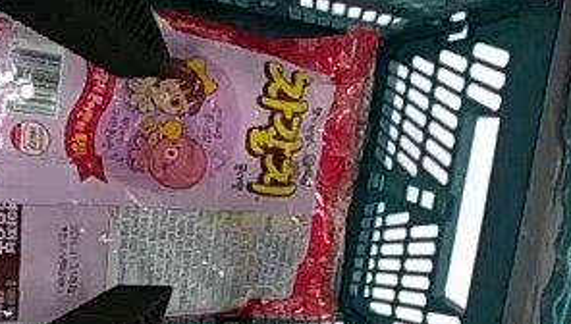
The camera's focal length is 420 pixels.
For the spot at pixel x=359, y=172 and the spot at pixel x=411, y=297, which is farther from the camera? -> the spot at pixel x=359, y=172
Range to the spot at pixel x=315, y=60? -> 23.6 cm
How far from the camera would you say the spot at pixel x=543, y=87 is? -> 14.8 cm
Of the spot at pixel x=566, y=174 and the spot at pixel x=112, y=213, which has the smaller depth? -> the spot at pixel x=566, y=174
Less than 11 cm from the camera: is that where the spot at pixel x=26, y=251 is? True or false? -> false
